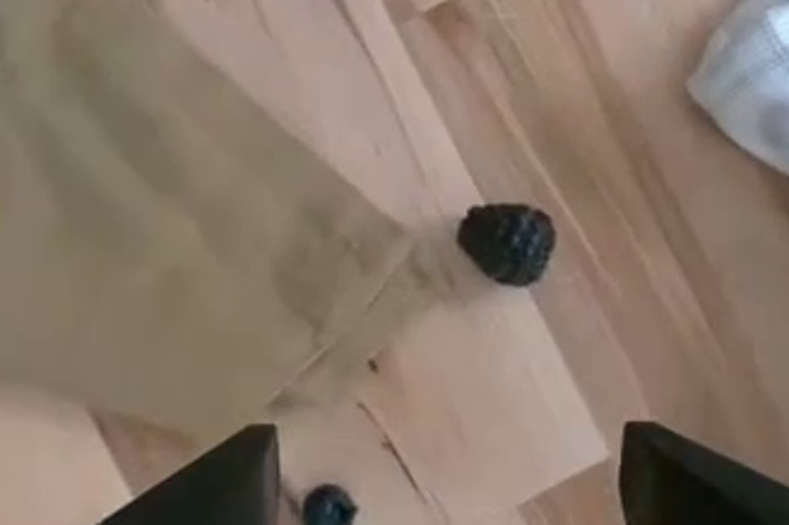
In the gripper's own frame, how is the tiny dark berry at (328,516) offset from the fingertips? 2.7 cm to the left, 7.5 cm down, 9.4 cm forward
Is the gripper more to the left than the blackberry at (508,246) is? yes
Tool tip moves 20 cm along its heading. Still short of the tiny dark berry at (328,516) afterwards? no
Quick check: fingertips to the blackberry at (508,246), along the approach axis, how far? 11.3 cm
